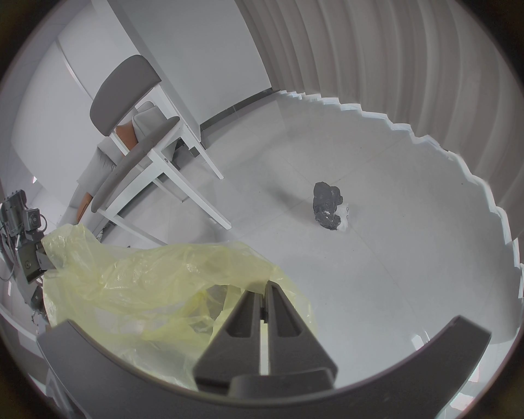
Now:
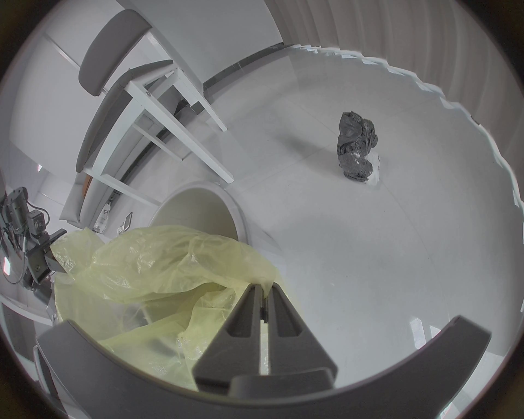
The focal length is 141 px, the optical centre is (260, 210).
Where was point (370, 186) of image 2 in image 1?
[341, 232]
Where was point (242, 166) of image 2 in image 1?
[238, 215]
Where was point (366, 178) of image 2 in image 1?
[335, 228]
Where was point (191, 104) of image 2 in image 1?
[190, 148]
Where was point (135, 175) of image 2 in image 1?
[131, 209]
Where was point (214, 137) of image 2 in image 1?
[212, 183]
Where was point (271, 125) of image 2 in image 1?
[261, 177]
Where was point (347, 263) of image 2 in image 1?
[325, 293]
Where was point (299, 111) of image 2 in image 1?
[285, 164]
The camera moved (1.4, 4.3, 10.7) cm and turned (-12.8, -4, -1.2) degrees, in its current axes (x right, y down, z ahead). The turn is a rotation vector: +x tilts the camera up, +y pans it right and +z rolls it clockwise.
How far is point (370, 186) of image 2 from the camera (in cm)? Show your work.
Same point in image 1: (341, 232)
Lens distortion: too large to triangulate
Depth ≈ 31.0 cm
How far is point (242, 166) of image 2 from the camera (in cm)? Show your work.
Same point in image 1: (238, 215)
Lens distortion: small
Without the rotation = (238, 215) rotated by (12.8, 4, 1.2) degrees = (248, 183)
Parallax in y = 183 - 166 = 17 px
Pixels from centre = 183 - 210 = -27 px
Depth = (focal length * move down - pixels from centre * move ahead) / parallax = (141 * 4.3 - (-27) * 10.7) / 17 = (606.3 - (-288.9)) / 17 = 895.2 / 17 = 52.7 cm
